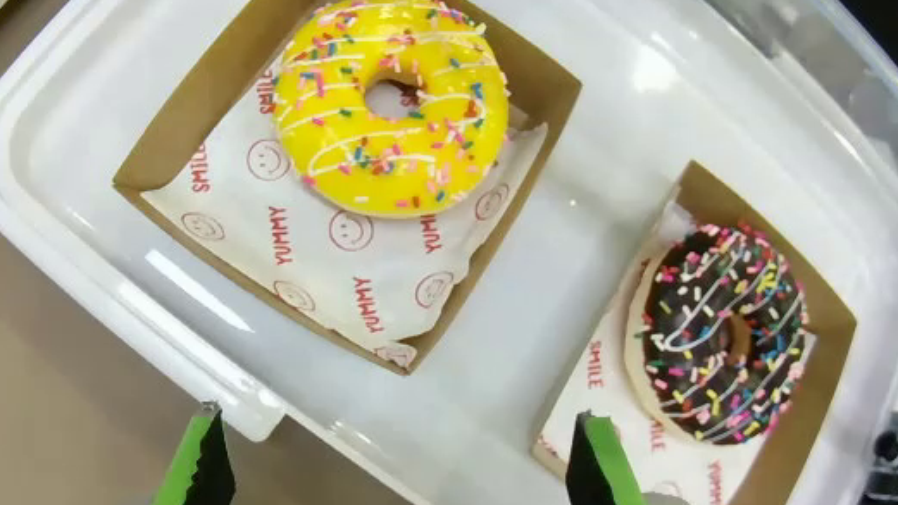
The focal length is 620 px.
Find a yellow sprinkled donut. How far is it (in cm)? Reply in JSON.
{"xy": [409, 168], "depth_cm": 22.2}
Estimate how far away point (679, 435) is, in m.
0.244
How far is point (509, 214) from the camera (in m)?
0.231
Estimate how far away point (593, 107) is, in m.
0.273
